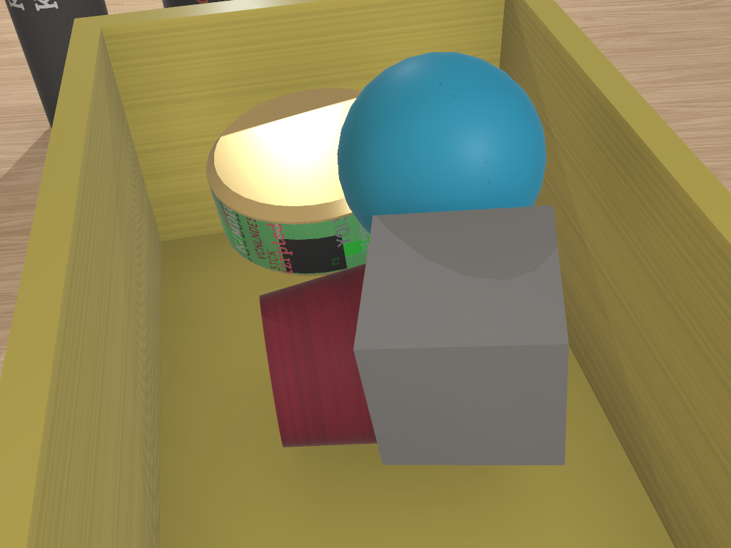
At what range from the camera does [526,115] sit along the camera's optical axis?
0.23m

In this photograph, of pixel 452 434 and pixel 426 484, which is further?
pixel 426 484

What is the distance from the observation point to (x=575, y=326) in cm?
32.9

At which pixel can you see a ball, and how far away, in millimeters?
(440,140), 219 millimeters

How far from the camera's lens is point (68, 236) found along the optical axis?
0.22 m

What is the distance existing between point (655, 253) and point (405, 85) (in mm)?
97

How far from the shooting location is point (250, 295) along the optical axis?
371mm

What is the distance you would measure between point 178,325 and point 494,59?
19.4 centimetres

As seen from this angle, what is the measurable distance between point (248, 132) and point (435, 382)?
0.16 m

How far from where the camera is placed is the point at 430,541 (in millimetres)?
275

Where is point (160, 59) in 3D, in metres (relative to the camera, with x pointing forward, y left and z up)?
(0.340, 0.089, 0.094)

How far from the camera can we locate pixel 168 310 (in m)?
0.37

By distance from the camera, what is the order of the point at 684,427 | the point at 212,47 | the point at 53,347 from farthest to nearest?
the point at 212,47, the point at 684,427, the point at 53,347

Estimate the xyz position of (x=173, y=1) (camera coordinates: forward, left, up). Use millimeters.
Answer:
(395, 97, 138)

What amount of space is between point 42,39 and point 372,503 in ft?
1.06

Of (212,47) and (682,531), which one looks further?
(212,47)

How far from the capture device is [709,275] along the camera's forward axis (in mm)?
221

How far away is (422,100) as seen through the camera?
0.729 feet
